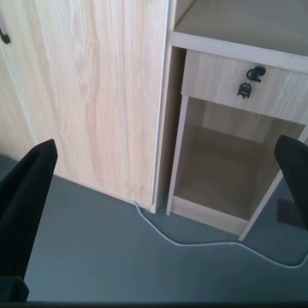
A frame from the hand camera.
Q1. Measure the straight-line distance from the grey floor at column 122, row 231 to the cabinet at column 96, row 86. (in cm)
A1. 49.5

Q2. Give the 3D distance separating the spot at column 47, row 19 and the spot at column 43, row 75. (in cm)
A2. 14.1

Q3. what is distance of the grey floor at column 122, row 231 to the camera
(in cm)
A3. 92.2

Q4. How far is the spot at column 55, row 13 from me, looking through this camera? (in cm)
A4. 55.6

Q5. Depth-wise, which is further back, the spot at column 153, row 235 or the spot at column 43, row 75?
A5. spot at column 153, row 235

